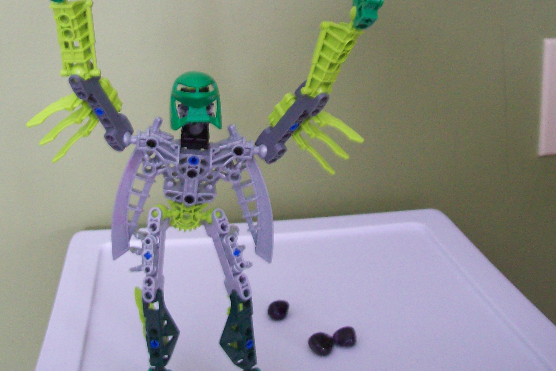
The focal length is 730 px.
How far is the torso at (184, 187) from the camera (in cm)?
42.0
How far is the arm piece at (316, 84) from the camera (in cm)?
39.5
